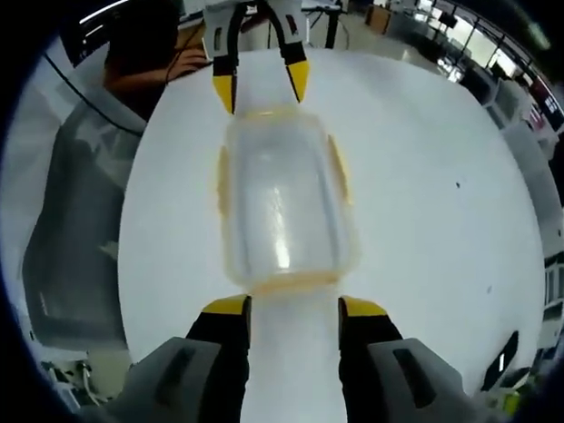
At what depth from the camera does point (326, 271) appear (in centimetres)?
20.1

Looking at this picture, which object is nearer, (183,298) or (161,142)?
(183,298)

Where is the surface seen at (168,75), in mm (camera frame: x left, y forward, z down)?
(321, 365, -376)

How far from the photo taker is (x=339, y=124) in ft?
0.91

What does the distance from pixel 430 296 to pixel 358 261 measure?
0.12 metres

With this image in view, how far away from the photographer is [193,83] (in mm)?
349

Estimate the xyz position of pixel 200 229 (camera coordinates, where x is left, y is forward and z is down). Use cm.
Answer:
(10.1, 22.2, 2.2)

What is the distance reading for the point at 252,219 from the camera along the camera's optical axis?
0.740 ft

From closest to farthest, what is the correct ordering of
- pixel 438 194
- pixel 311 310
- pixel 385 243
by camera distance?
1. pixel 311 310
2. pixel 385 243
3. pixel 438 194

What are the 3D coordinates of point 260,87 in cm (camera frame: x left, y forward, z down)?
(4.5, 32.1, -24.4)

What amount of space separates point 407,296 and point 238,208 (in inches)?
9.38

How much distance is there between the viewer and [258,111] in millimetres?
293

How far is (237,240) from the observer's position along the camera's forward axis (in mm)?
217

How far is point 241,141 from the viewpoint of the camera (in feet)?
0.88

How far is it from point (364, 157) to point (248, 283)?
230 mm

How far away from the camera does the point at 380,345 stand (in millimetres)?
53

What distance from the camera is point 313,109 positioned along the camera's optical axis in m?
0.29

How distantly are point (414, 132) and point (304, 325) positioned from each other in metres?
0.37

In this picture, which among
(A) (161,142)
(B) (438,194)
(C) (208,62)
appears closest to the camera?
(B) (438,194)

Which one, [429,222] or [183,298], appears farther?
[429,222]

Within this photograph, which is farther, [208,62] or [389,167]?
[208,62]

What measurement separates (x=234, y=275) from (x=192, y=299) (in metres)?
0.06

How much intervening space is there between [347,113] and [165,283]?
379mm
